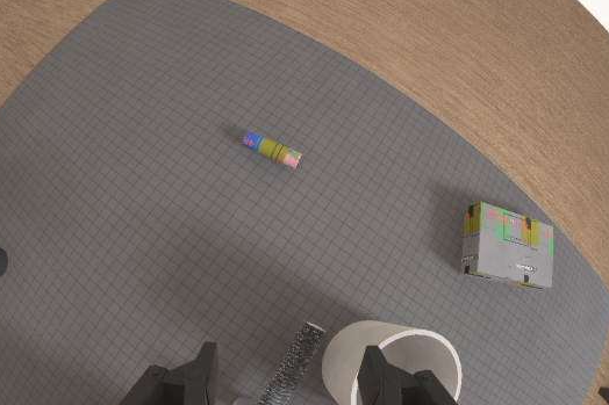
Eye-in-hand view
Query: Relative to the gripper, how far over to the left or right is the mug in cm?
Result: 9.6 right
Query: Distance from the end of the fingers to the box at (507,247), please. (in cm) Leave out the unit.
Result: 23.8
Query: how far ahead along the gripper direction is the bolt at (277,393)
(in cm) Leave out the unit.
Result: 4.5
